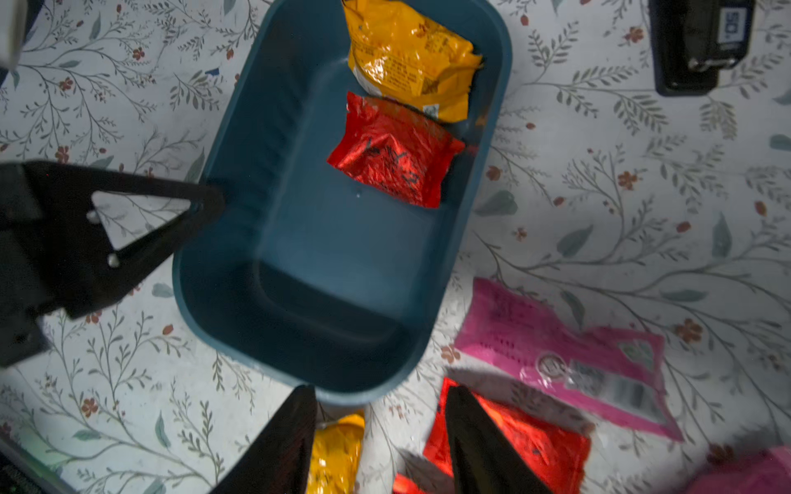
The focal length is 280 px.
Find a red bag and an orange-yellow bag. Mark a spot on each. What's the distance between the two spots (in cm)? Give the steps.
Red bag: at (396, 150), depth ≈ 18.6 cm
Orange-yellow bag: at (413, 62), depth ≈ 18.9 cm
Difference across the image ≈ 5.8 cm
Depth difference = 18.9 − 18.6 = 0.3 cm
Distance = √(difference across the image² + depth difference²) = √(5.8² + 0.3²) = 5.8 cm
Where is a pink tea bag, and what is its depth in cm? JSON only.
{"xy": [597, 367], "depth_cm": 15.2}
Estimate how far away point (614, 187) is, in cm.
21.2
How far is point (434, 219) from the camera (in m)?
0.219
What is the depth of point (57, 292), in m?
0.120
